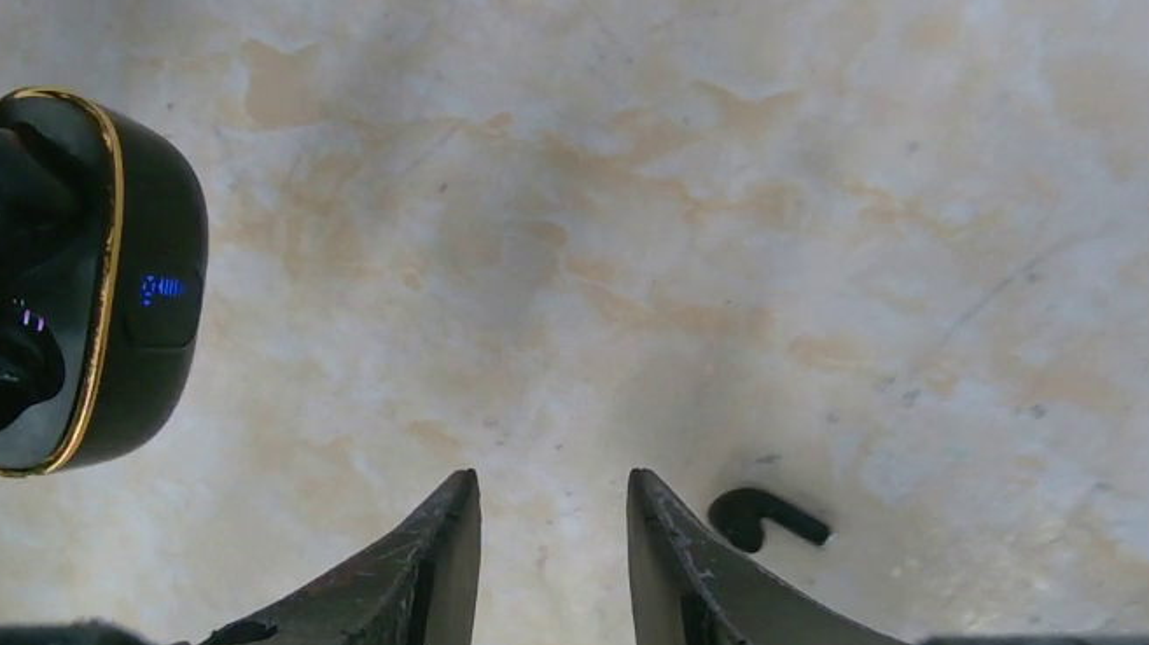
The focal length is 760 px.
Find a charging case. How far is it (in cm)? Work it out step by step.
Position in the image: (20, 229)
Edge pixels: (19, 91), (19, 476)
Apparent span = 476 - 91 = 385 px
Actual span ≈ 5.2 cm
Distance = focal length * actual span / apparent span = 760 * 5.2 / 385 = 10.3 cm
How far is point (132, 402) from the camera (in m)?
0.11
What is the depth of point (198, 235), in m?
0.12
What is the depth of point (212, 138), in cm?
25.3
